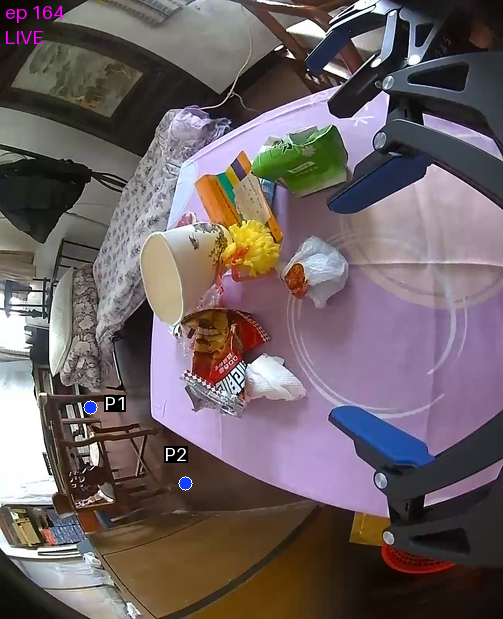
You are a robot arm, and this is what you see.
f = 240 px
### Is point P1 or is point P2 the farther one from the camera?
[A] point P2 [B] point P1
B

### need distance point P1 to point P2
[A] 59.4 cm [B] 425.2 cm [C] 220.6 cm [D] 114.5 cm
C

